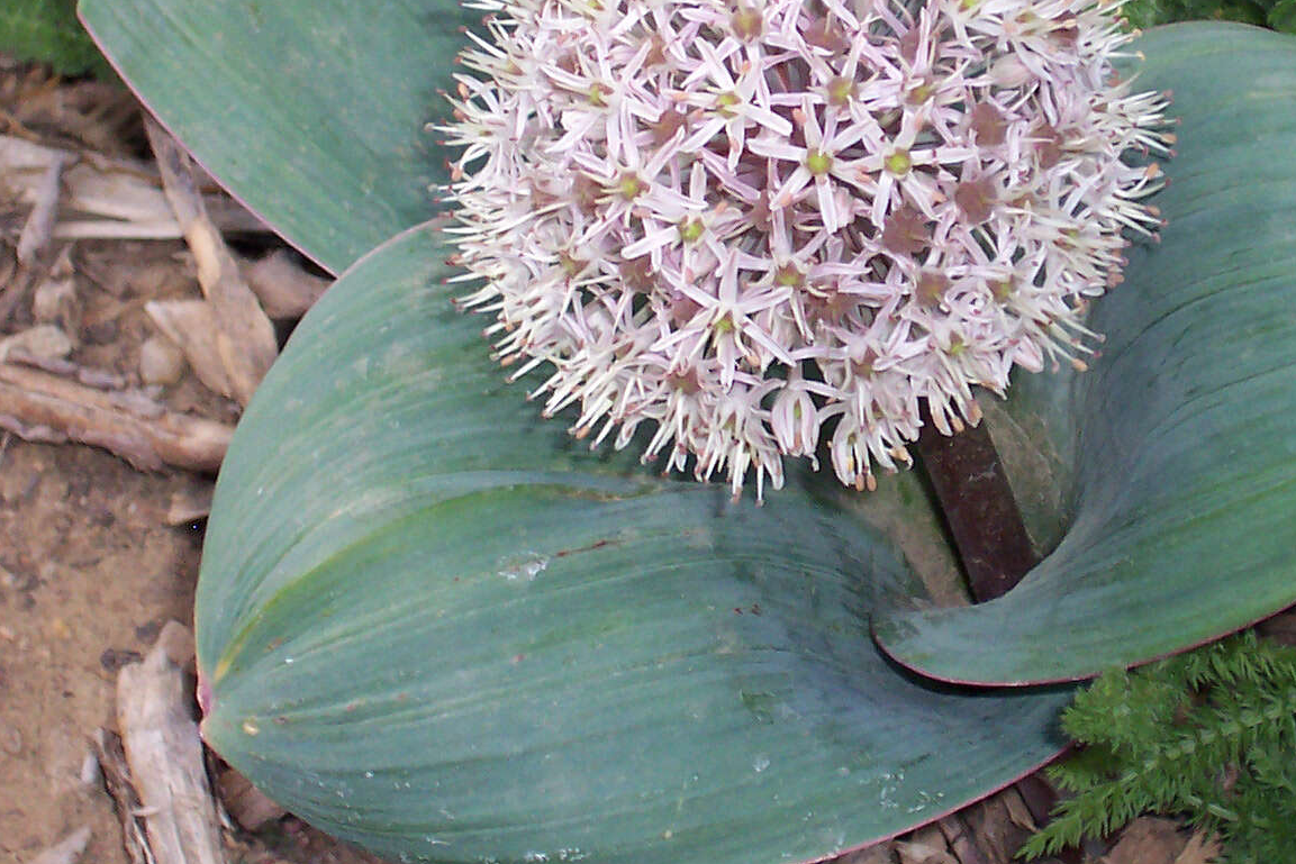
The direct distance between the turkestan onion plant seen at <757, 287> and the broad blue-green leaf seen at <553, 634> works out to 46 millimetres.
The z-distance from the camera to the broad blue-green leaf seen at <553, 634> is 240 millimetres.
